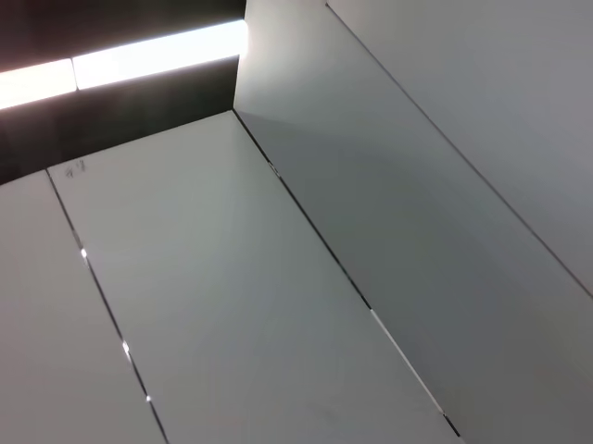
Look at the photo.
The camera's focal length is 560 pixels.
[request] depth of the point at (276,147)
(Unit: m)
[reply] It's about 1.128 m away.
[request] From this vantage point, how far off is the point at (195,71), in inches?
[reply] 121.5 in from the camera.
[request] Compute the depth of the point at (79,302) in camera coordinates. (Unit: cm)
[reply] About 93.9 cm from the camera.
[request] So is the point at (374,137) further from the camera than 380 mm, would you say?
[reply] Yes
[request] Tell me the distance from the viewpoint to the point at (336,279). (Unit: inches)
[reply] Estimated at 40.9 in.
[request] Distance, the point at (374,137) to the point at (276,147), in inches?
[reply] 12.5 in or so.
